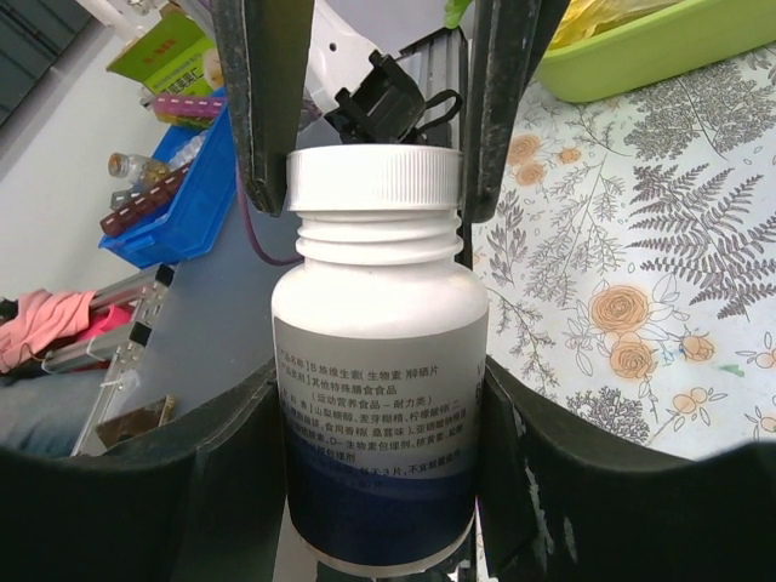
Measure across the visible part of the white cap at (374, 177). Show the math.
True size: about 1.2 cm
Endpoints: (374, 144), (374, 209)
Apparent size = 209 - 144 = 65 px
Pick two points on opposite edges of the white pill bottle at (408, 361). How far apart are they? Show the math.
True size: about 4.6 cm
Endpoints: (277, 361), (484, 361)
Apparent size = 484 - 277 = 207 px
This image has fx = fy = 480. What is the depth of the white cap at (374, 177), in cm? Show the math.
Depth = focal length * true size / apparent size = 480 * 1.2 / 65 = 8.9 cm
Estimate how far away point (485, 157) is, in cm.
8.4
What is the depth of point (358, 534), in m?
0.10
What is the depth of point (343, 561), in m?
0.11
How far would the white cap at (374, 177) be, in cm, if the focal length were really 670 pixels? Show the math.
Depth = focal length * true size / apparent size = 670 * 1.2 / 65 = 12.4 cm
